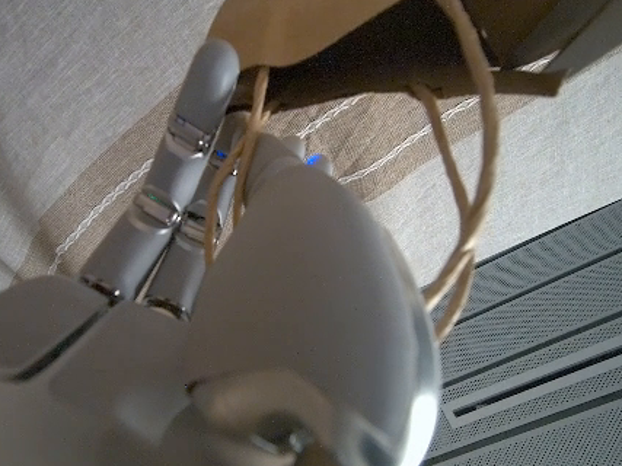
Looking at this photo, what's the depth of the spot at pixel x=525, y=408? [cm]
114.2 cm

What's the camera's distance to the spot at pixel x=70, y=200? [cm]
46.9 cm

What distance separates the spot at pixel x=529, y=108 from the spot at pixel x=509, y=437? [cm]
99.2 cm

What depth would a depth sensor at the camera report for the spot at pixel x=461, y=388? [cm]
123.7 cm

